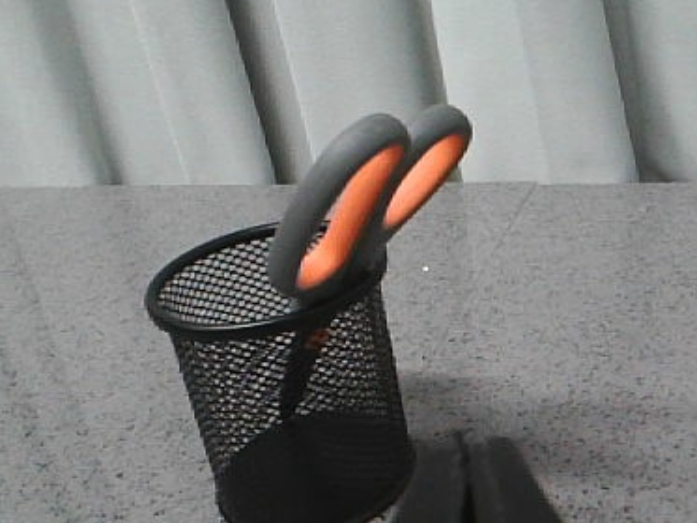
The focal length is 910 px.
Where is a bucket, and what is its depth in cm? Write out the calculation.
Pixel: (286, 385)
Opposite edges: (195, 415), (389, 345)
Apparent size = √((389 − 195)² + (415 − 345)²) = 206 px
Actual size ≈ 7.4 cm
Distance = focal length × actual size ÷ apparent size = 910 × 7.4 ÷ 206 = 32.7 cm
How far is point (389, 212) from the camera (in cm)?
30.8
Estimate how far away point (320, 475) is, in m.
0.34
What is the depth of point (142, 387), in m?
0.46
